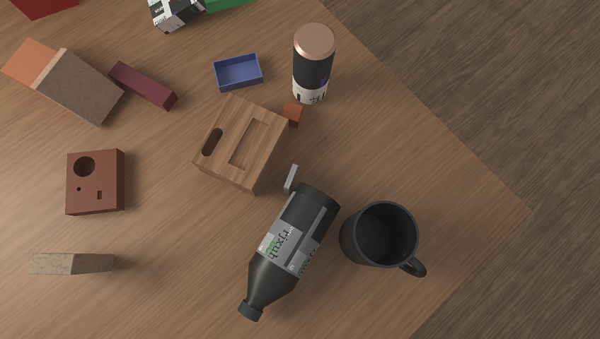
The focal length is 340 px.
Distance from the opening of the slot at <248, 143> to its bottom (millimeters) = 6
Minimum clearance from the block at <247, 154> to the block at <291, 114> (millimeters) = 10
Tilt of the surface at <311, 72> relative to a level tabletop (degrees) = 90
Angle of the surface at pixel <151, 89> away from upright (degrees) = 90
